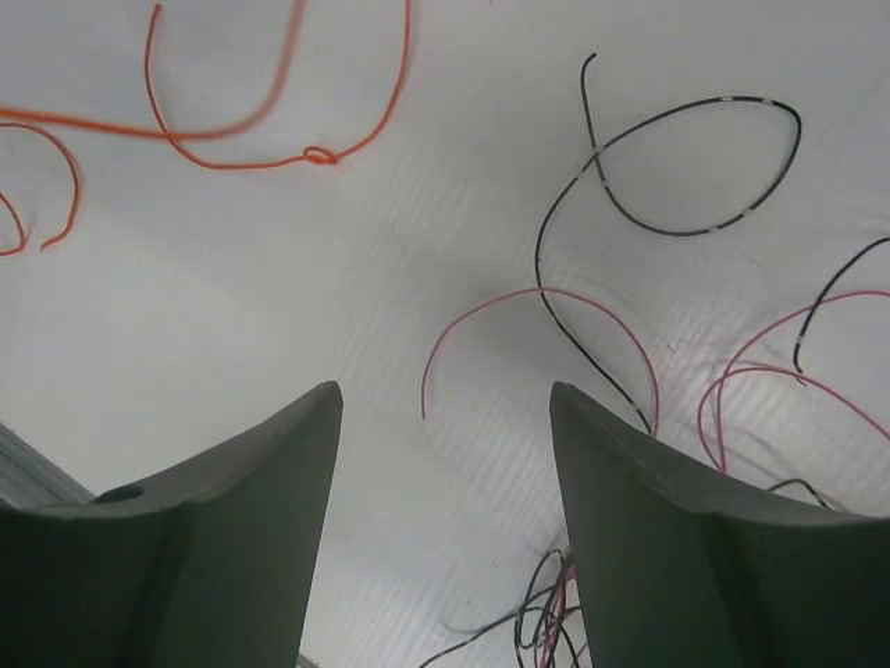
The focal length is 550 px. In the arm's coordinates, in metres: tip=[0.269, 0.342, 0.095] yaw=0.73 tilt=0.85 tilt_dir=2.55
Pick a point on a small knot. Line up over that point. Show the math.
Small knot: pixel (316, 153)
Spot straight below the gripper: (507, 359)
Error right in the picture ≈ -0.087 m
Error up in the picture ≈ 0.091 m
Picture right, in the arm's axes = (cos(yaw), sin(yaw)) = (cos(0.73), sin(0.73)) = (0.745, 0.667)
Picture up, in the arm's axes = (-sin(yaw), cos(yaw)) = (-0.667, 0.745)
Move = error right * picture right + error up * picture up = -0.087 * (0.745, 0.667) + 0.091 * (-0.667, 0.745) = (-0.126, 0.010) m
Target = tip + move = (0.269, 0.342) + (-0.126, 0.010) = (0.143, 0.352) m
Length of the move = sqrt((-0.126)^2 + 0.010^2) = 0.126 m
Lined up before the move (within 0.02 m)? 0.126 >= 0.02, so no
